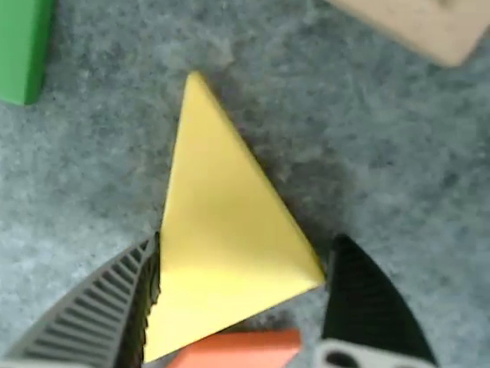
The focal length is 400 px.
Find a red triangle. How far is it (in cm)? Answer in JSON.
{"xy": [253, 355], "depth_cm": 13.2}
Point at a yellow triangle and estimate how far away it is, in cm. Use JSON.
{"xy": [237, 256], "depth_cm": 11.1}
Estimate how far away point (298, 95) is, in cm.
10.9
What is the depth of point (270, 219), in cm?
10.7
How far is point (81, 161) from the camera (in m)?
0.124
